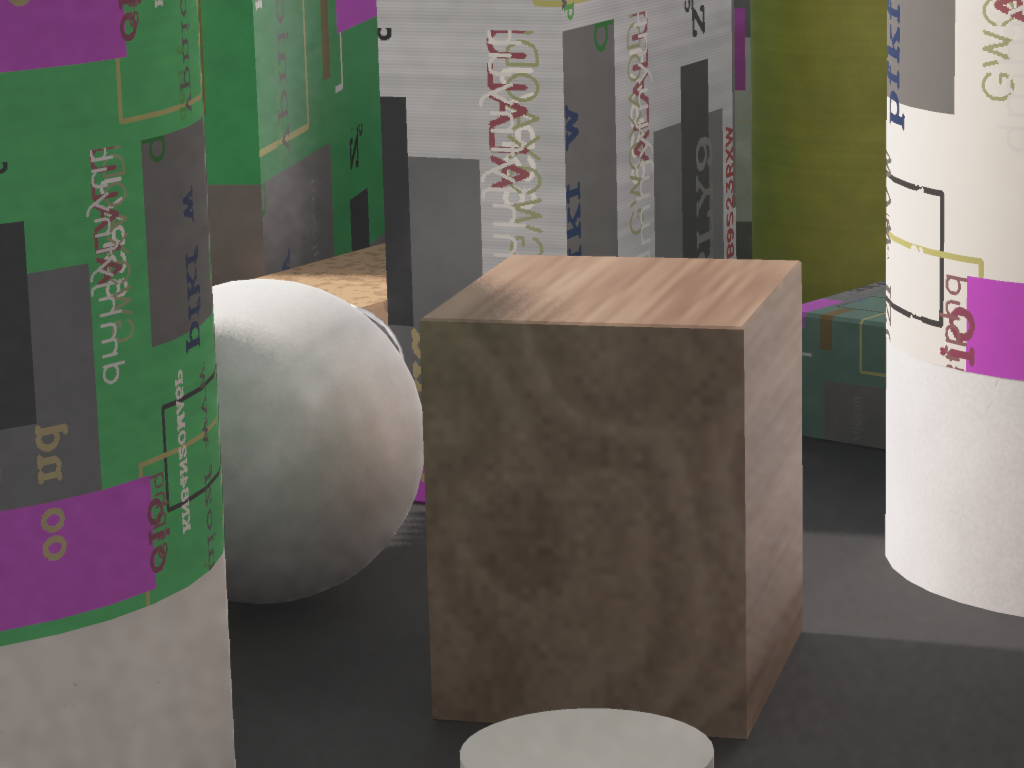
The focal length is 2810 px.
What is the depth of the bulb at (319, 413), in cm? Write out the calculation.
Real span ≈ 5.1 cm
Edge pixels: (314, 287), (328, 588)
Apparent span = √((328 - 314)² + (588 - 287)²) = 301 px
Depth = focal length · real span / apparent span = 2810 · 5.1 / 301 = 47.6 cm
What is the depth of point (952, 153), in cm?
45.9
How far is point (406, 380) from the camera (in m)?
0.474
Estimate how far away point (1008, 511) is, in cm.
46.3
